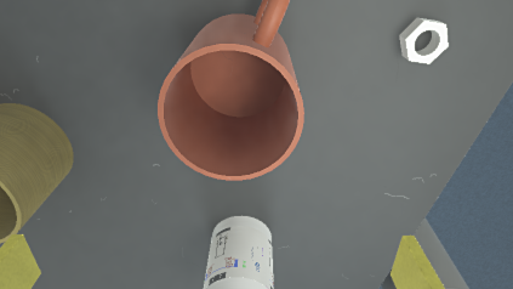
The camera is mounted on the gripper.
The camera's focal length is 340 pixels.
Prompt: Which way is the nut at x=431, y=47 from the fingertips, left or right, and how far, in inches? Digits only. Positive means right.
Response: 5.3

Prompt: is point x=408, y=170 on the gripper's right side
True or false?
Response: true

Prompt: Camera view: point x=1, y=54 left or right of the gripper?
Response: left

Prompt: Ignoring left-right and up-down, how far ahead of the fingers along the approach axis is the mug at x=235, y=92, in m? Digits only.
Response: 0.192

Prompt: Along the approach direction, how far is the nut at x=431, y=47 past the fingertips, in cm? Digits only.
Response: 18.6

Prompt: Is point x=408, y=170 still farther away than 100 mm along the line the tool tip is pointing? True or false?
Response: true

